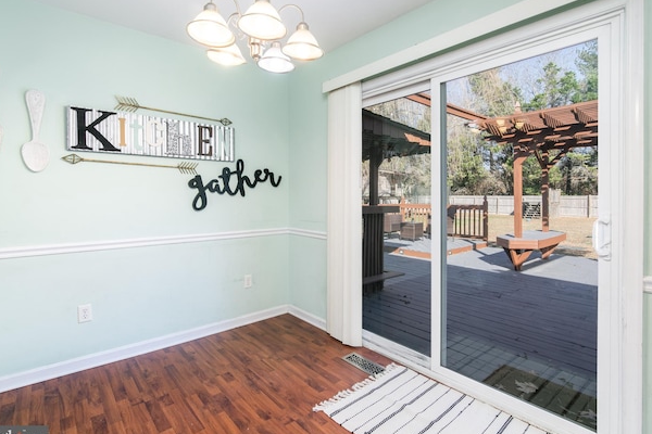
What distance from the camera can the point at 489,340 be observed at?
7.02 ft

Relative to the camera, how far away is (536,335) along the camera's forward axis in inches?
77.0

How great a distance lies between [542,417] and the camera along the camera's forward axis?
180cm

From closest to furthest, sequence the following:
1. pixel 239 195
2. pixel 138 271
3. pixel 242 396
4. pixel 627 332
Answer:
pixel 627 332
pixel 242 396
pixel 138 271
pixel 239 195

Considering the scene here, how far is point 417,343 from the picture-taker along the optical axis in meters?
2.52

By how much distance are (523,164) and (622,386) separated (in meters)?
1.16

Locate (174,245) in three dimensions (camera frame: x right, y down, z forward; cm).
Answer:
(-126, 24, 275)

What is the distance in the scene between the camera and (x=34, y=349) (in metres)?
2.19

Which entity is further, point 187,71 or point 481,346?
point 187,71

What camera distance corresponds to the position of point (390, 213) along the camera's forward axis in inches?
106

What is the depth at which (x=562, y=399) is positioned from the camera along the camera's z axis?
182cm

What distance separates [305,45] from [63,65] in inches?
73.1

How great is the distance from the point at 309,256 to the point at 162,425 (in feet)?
5.90

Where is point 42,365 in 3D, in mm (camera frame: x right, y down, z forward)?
(-1902, 996, 2214)

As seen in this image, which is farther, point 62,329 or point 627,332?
point 62,329

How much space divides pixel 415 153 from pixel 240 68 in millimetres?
1794

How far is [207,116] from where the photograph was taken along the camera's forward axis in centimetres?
290

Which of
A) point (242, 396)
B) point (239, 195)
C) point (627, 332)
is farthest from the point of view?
point (239, 195)

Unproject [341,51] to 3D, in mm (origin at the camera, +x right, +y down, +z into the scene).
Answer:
(132, -1399, 2840)

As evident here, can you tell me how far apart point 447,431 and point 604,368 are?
0.81 metres

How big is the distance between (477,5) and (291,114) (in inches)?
74.1

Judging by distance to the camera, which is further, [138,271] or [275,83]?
[275,83]

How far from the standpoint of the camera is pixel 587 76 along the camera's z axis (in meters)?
1.68
